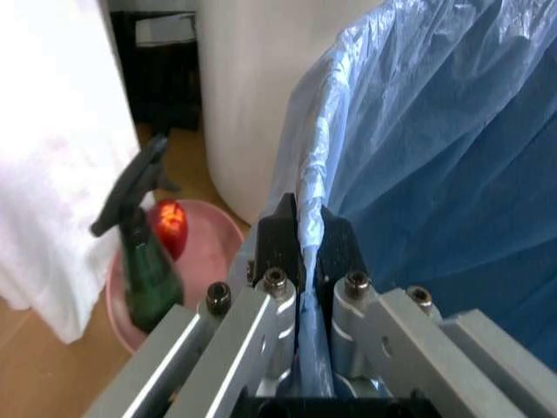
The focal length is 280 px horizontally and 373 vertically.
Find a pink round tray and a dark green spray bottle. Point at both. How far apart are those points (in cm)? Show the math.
Pink round tray: pixel (215, 239), depth: about 49.6 cm
Dark green spray bottle: pixel (153, 283), depth: about 34.0 cm
Offset across the image: about 5.1 cm
Depth offset = 49.6 - 34.0 = 15.6 cm
Total distance = sqrt(offset across the image^2 + depth offset^2) = sqrt(5.1^2 + 15.6^2) = 16.4 cm
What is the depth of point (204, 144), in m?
0.605
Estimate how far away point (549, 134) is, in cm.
18.1
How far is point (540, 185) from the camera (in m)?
0.192
